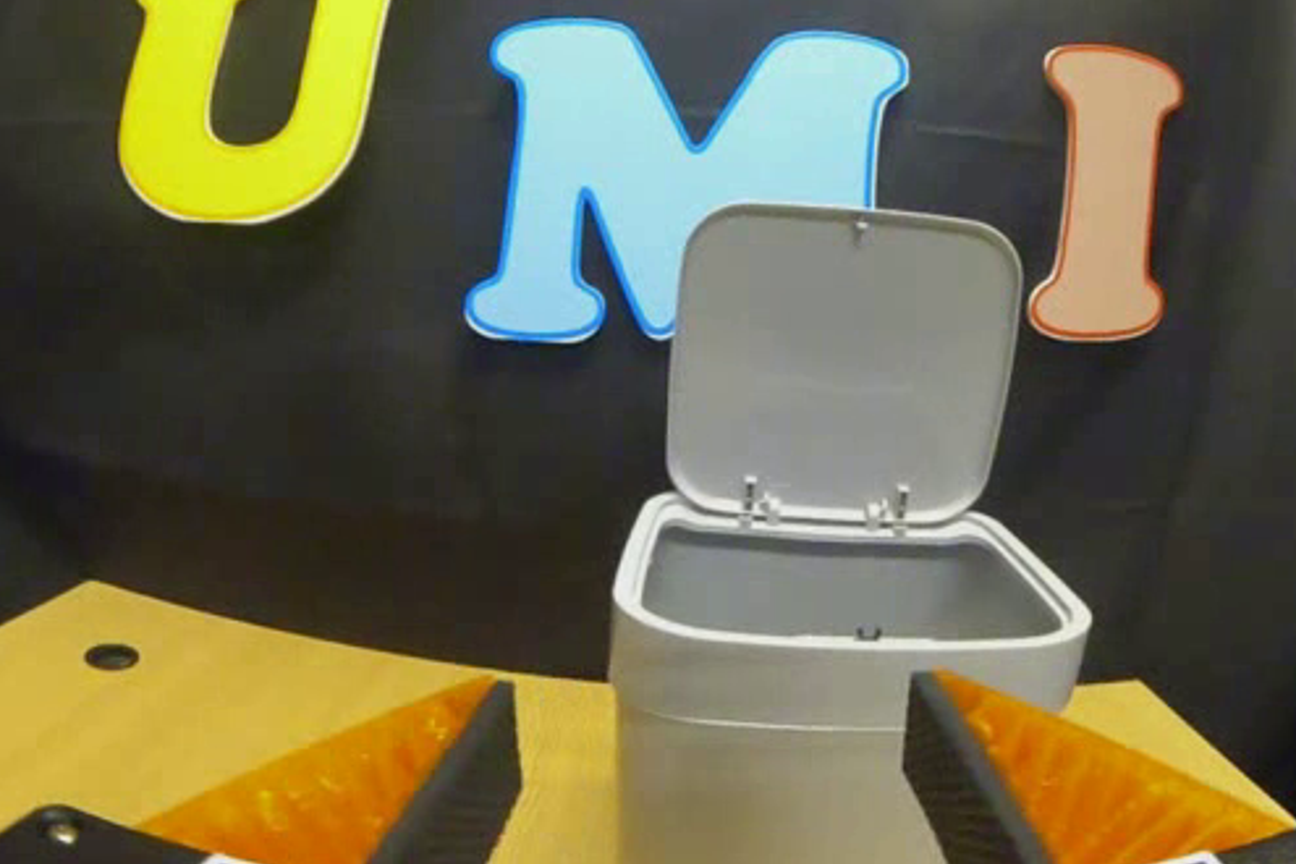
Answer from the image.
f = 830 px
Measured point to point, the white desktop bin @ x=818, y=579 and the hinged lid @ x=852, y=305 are 18 cm apart.
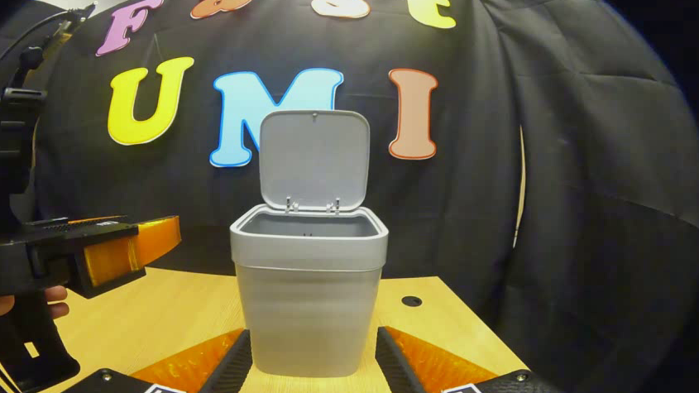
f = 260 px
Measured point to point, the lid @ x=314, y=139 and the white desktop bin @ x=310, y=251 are 23 cm apart.
